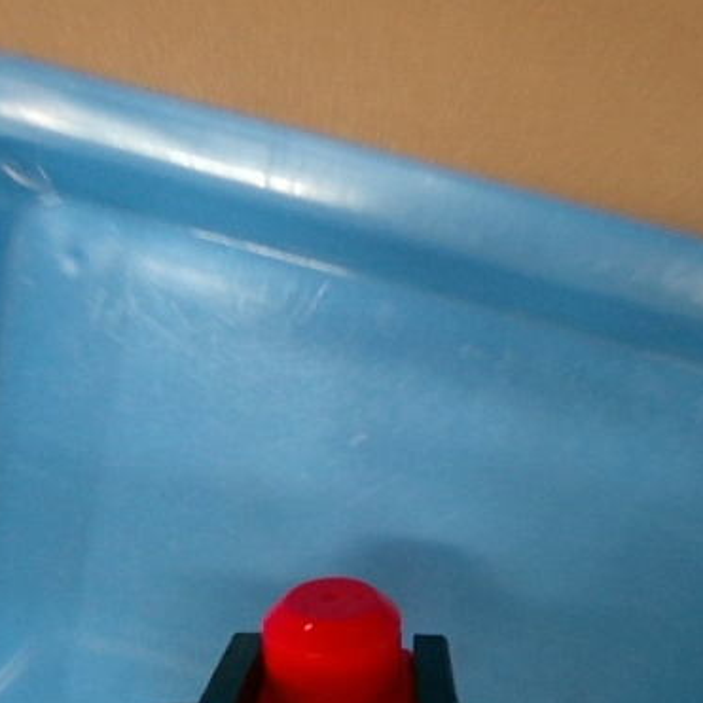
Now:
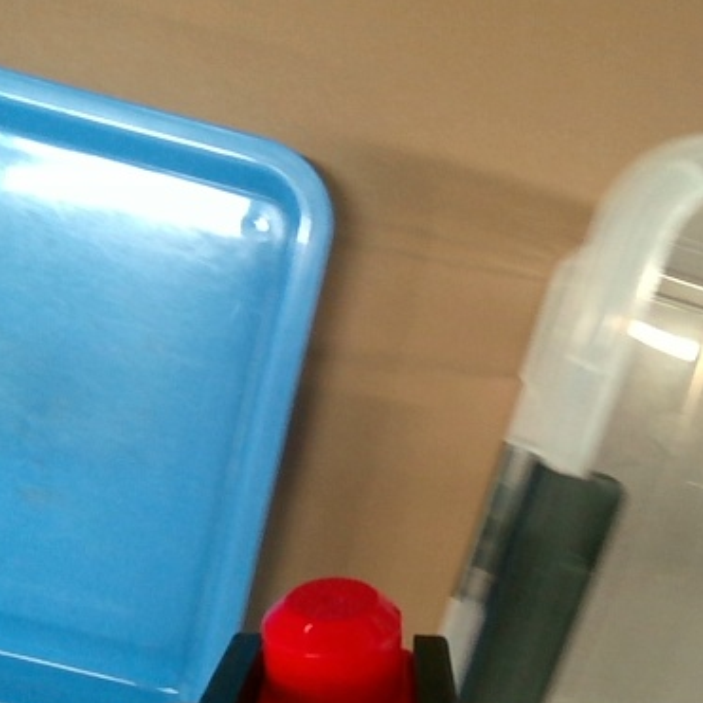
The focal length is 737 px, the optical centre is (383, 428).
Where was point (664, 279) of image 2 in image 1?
out of view
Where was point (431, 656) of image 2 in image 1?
on the gripper
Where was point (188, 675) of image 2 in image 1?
out of view
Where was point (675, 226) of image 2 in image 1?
out of view
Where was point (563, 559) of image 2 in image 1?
out of view
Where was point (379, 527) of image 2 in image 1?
out of view
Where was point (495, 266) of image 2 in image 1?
out of view
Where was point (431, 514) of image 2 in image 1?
out of view
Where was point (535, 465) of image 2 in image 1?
out of view
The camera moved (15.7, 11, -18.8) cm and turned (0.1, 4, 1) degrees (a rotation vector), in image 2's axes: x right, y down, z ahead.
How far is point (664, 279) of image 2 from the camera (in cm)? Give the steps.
Same point in image 1: out of view, so can't triangulate
Depth ~ 36.3 cm
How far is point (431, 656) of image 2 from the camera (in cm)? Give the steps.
Same point in image 1: it moves with the camera, so can't triangulate
Depth ~ 14.8 cm
